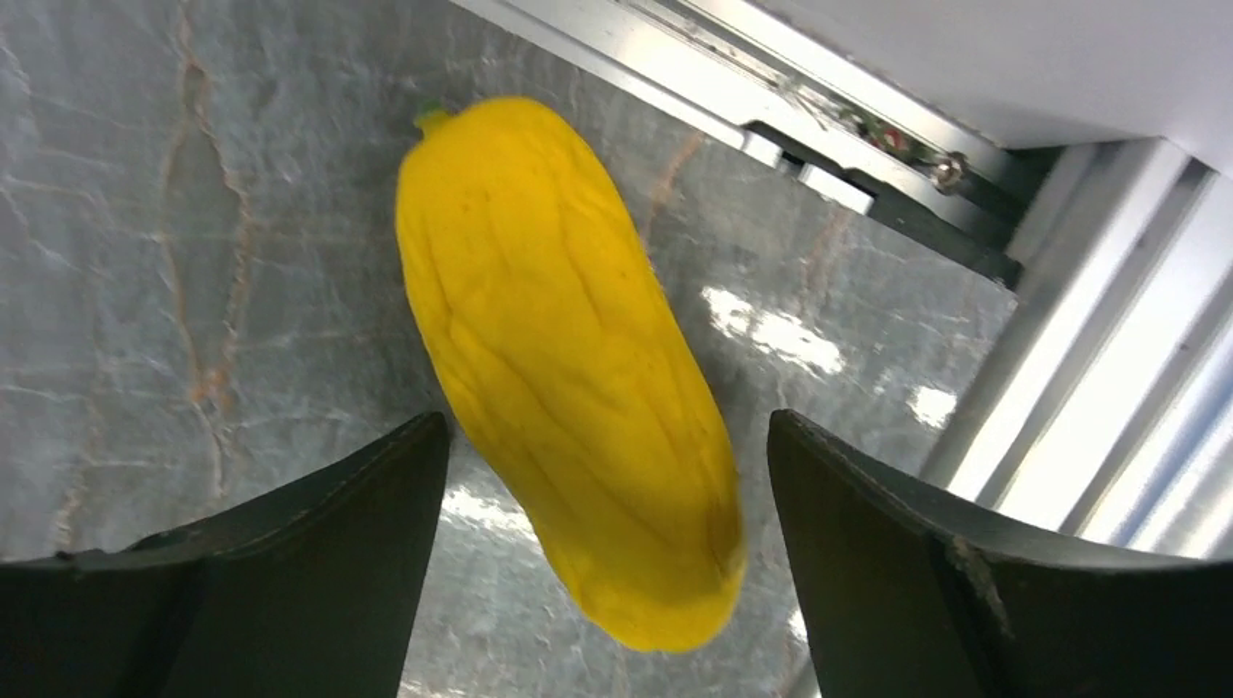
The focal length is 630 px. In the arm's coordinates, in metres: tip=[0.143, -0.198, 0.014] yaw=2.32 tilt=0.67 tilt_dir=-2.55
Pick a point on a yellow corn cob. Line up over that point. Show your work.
Yellow corn cob: at (560, 351)
Going straight down, the gripper lands at: (606, 421)
Gap right in the image ≈ -0.012 m
Gap up in the image ≈ 0.025 m
Image right, in the arm's axes = (cos(yaw), sin(yaw)) = (cos(2.32), sin(2.32)) = (-0.681, 0.732)
Image up, in the arm's axes = (-sin(yaw), cos(yaw)) = (-0.732, -0.681)
Move = gap right · image right + gap up · image up = -0.012 · (-0.681, 0.732) + 0.025 · (-0.732, -0.681) = (-0.010, -0.026) m
New position = tip + move = (0.143, -0.198) + (-0.010, -0.026) = (0.133, -0.224) m
Length of the move = √((-0.010)² + (-0.026)²) = 0.028 m
Lined up before moving (within 0.02 m)? 0.028 ≥ 0.02, so no
